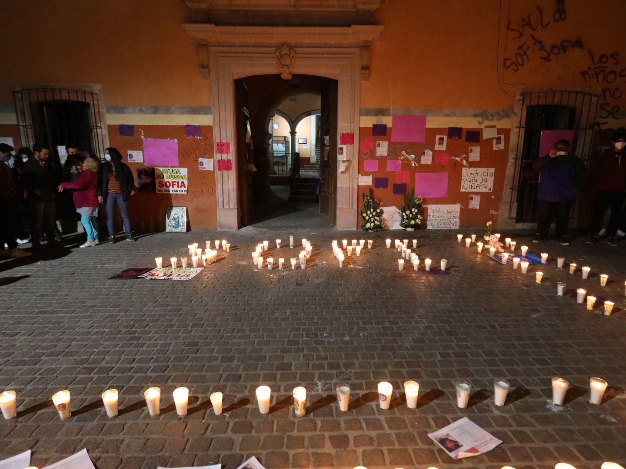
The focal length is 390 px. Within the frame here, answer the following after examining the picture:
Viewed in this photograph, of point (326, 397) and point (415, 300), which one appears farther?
point (415, 300)

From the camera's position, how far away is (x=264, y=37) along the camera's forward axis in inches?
358

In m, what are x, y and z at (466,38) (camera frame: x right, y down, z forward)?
(3.60, -4.57, 9.16)

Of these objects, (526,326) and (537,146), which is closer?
(526,326)

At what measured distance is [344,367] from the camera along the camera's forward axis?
372cm

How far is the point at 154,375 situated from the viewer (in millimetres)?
3639

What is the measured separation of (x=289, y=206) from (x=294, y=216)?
6.63ft

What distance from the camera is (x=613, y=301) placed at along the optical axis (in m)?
5.21

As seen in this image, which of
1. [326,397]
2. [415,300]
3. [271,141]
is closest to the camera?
[326,397]

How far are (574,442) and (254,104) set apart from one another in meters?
14.4

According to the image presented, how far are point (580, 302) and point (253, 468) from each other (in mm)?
4863

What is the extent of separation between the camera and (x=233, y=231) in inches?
387

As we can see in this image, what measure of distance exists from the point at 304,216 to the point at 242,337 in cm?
754

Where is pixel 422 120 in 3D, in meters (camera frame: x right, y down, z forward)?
(2.67, -2.76, 9.48)

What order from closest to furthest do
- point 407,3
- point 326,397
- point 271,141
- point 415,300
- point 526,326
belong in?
point 326,397, point 526,326, point 415,300, point 407,3, point 271,141

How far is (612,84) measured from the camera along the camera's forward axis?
9.30 metres

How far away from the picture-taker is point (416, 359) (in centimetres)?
384

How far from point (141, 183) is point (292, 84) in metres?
7.68

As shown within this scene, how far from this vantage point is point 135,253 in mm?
7858

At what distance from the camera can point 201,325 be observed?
15.4 feet

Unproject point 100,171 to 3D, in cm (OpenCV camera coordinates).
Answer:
(-446, -132, 852)

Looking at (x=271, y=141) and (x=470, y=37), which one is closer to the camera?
(x=470, y=37)

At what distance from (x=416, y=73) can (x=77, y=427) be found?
30.3ft
